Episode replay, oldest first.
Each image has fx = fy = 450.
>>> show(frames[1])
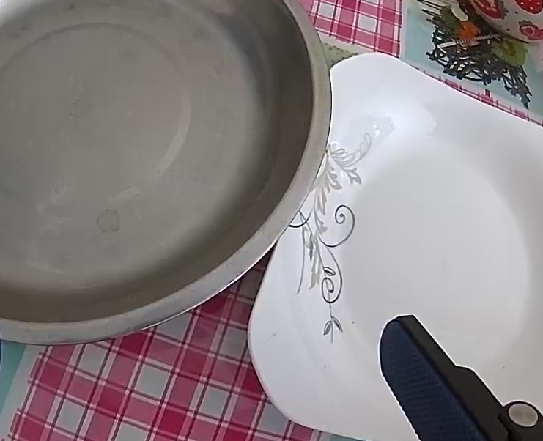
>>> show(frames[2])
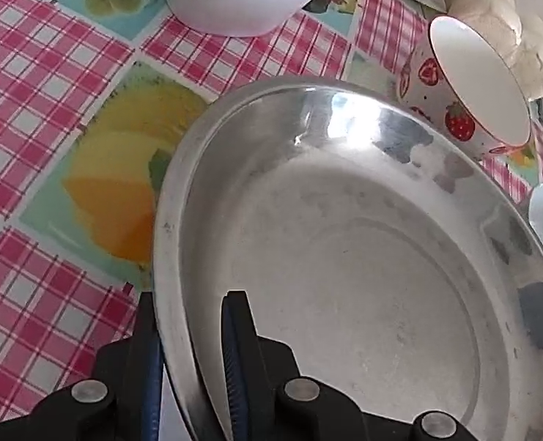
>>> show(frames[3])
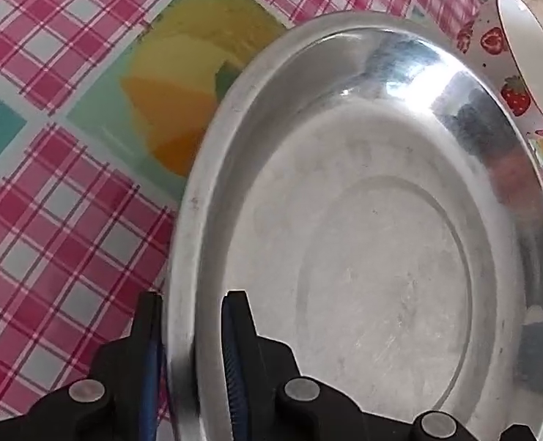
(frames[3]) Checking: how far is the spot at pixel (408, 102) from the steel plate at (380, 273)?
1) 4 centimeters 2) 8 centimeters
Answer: 2
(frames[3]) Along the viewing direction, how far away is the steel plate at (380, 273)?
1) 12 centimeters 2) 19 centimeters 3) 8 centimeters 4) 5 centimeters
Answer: 2
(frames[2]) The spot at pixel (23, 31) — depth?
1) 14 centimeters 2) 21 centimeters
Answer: 2
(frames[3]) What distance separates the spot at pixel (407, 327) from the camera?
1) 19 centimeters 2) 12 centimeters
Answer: 1
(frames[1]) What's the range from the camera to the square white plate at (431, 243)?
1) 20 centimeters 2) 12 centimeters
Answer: 1
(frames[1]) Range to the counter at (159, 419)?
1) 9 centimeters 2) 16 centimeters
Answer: 2
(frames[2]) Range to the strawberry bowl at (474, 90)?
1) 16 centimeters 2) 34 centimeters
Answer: 2
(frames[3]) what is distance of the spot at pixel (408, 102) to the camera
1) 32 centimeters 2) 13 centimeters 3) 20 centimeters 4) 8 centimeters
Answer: 3
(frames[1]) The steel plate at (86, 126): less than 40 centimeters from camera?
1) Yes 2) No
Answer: 1
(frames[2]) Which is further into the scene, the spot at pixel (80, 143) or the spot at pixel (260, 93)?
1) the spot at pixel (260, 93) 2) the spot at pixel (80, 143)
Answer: 2
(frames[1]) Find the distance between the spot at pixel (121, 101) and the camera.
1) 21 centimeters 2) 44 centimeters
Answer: 1
